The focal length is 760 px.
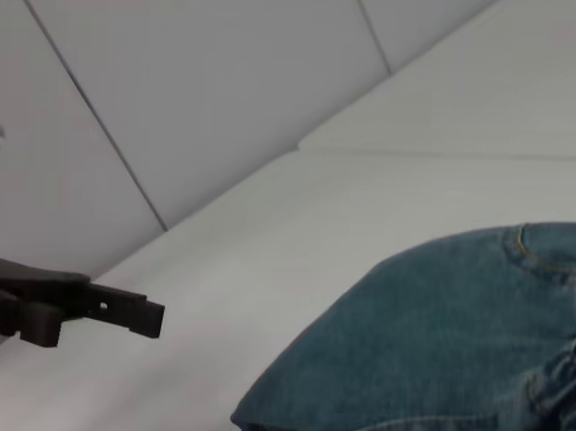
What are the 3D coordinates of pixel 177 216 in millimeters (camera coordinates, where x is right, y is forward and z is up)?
(-136, 935, -1)

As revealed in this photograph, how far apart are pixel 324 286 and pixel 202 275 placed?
0.182 m

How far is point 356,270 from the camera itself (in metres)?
0.602

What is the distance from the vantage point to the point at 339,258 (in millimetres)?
631

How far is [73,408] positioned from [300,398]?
0.253 meters

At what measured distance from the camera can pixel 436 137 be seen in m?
0.772

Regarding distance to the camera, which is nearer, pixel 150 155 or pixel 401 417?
pixel 401 417

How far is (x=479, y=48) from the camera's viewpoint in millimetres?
976

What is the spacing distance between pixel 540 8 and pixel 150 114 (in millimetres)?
528

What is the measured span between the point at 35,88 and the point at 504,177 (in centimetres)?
50.4

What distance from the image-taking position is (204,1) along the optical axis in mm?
902

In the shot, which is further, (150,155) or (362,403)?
(150,155)

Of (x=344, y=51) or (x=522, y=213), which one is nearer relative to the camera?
(x=522, y=213)

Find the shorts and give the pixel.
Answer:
(459,357)

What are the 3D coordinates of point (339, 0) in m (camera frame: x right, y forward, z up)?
(0.068, 0.995, 0.282)

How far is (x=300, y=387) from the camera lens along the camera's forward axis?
0.461 m

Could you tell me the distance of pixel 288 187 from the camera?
856 mm

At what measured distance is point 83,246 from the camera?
2.911 feet
